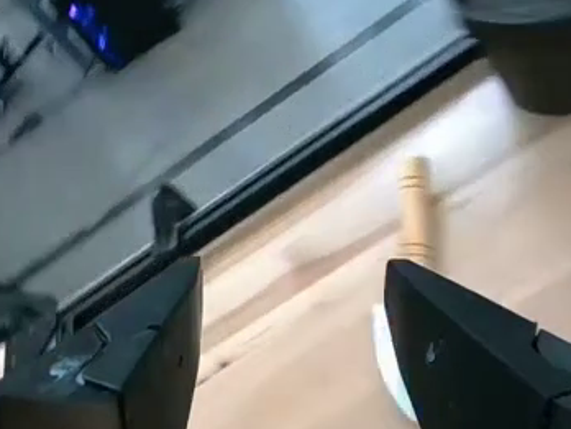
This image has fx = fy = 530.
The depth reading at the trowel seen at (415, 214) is 0.38 metres.
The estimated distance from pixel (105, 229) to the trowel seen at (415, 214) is 1.87 metres.
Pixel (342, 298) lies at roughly 0.38 metres from the camera.
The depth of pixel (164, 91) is 2.48 metres.
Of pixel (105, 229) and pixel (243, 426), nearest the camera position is pixel (243, 426).
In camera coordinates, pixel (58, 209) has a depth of 2.30 metres.
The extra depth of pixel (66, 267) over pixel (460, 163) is 1.64 metres.
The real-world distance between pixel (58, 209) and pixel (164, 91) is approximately 0.74 metres.
